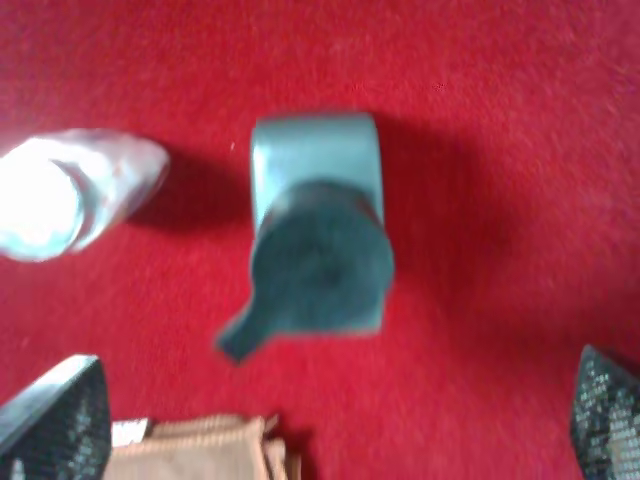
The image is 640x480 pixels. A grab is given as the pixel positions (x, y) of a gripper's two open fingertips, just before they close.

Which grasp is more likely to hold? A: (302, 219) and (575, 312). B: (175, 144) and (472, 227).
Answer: B

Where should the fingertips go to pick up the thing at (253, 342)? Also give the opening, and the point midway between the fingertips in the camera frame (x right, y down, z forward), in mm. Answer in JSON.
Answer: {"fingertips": [[226, 231], [412, 217]], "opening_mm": 50, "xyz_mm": [-1, -4, 163]}

